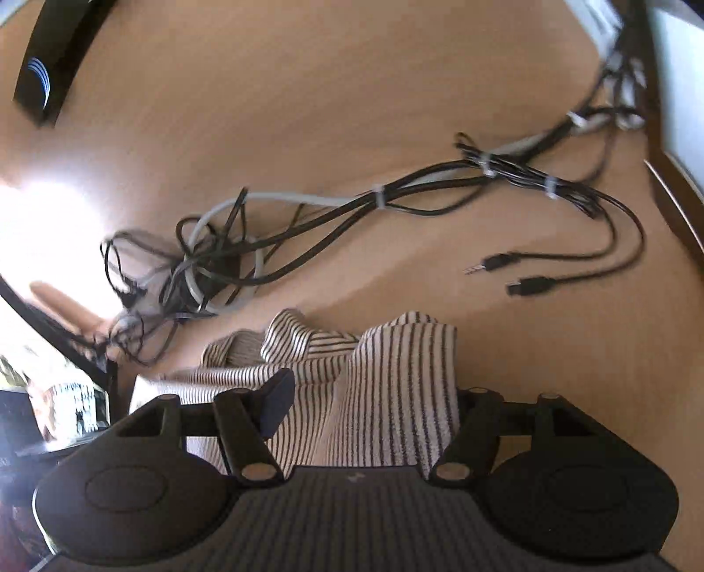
Input: please estimate depth for the desk seen at (308, 88)
(in cm) No need to be exact. Spell it out.
Output: nineteen centimetres
Input: Which of point (140, 284) and point (282, 67) is the camera farther from?
Output: point (140, 284)
Input: Which one is more in the foreground, point (575, 371) or point (349, 47)?
Output: point (575, 371)
Input: Out of point (228, 311) and point (126, 483), which is closer in?
Output: point (126, 483)
Input: Depth of point (432, 188) from the viewer in cm? No need to be exact. Spell it out.
Output: twenty-one centimetres
